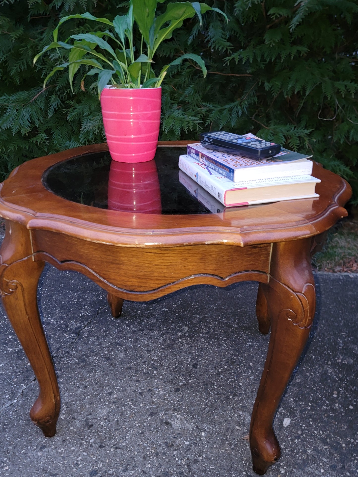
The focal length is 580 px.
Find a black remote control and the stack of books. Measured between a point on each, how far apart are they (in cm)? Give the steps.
Black remote control: at (239, 145), depth ≈ 100.2 cm
Stack of books: at (245, 177), depth ≈ 92.7 cm
Offset in the image plane ≈ 6.3 cm
Depth offset = 100.2 - 92.7 = 7.5 cm
Distance = sqrt(offset in the image plane^2 + depth offset^2) = sqrt(6.3^2 + 7.5^2) = 9.8 cm
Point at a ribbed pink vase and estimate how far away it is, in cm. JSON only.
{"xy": [131, 122], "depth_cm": 117.2}
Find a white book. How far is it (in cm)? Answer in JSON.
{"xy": [247, 187], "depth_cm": 92.6}
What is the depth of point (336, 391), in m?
1.283
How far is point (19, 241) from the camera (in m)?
0.962
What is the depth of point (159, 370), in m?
1.344
